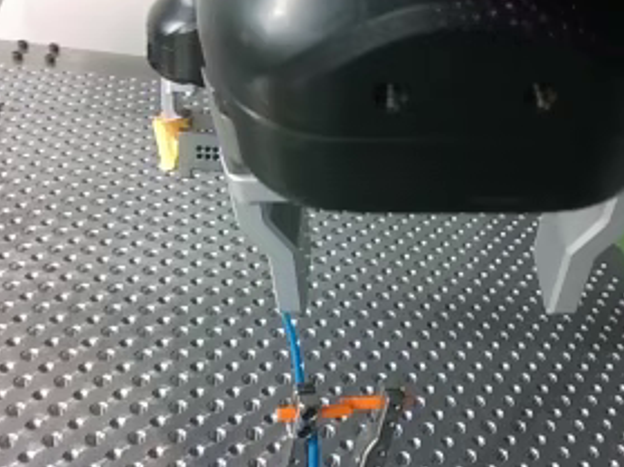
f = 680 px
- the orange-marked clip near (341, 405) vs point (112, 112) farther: point (112, 112)
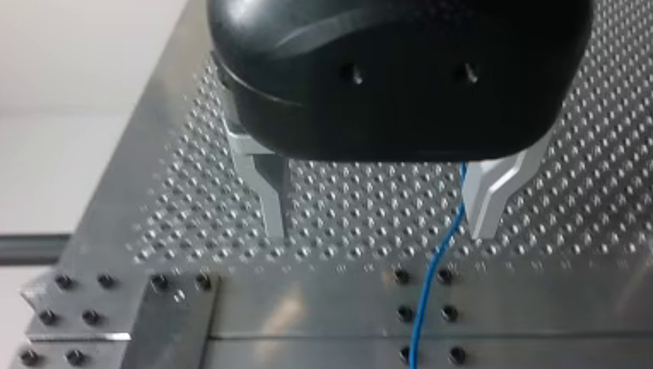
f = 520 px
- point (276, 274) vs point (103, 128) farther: point (103, 128)
